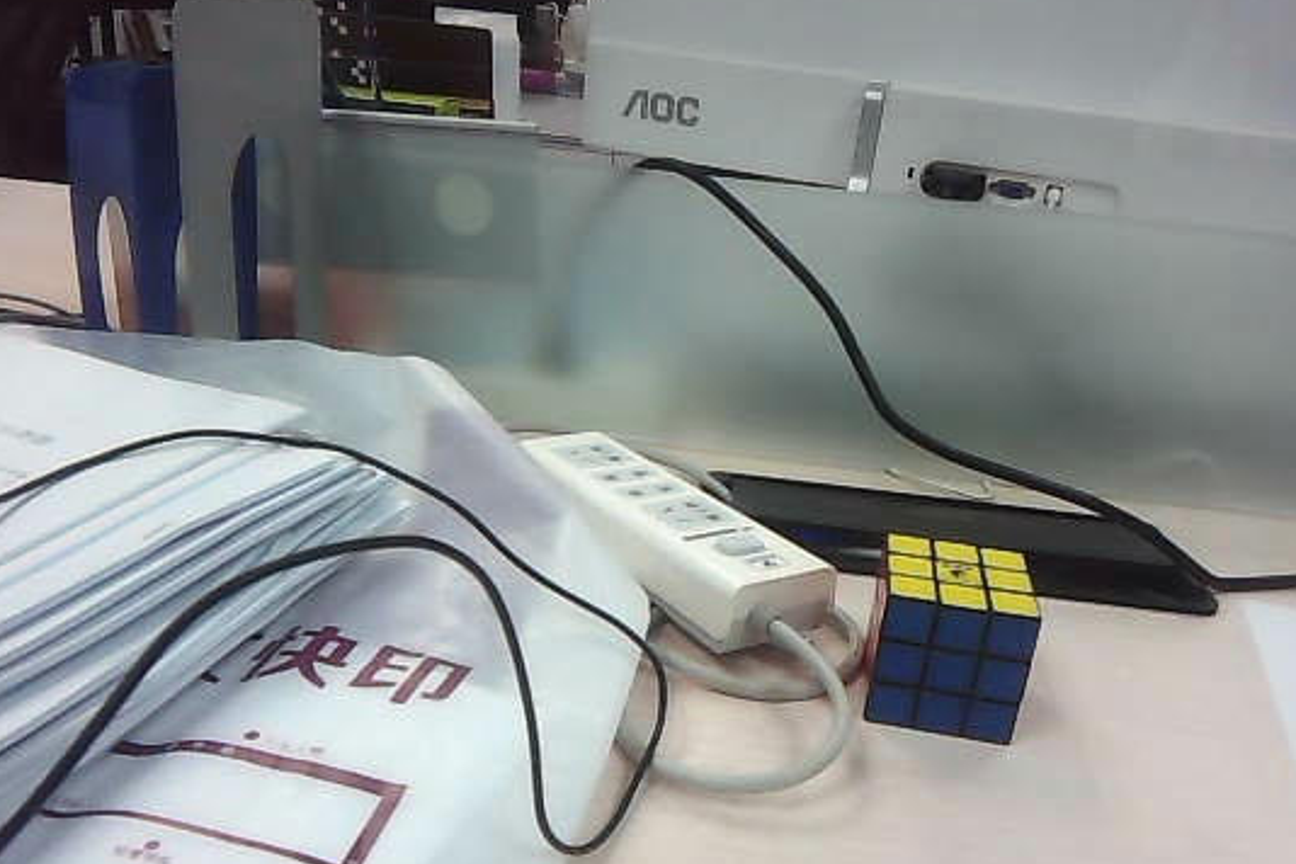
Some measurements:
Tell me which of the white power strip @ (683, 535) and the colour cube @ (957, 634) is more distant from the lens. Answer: The white power strip
